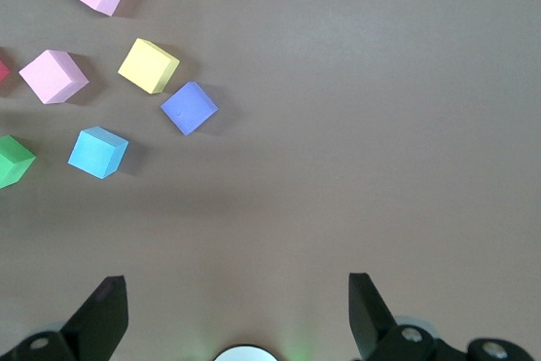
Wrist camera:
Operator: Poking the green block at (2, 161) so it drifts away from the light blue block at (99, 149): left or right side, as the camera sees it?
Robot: Right
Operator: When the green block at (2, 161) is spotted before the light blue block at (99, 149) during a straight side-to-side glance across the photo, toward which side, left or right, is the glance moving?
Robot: Right
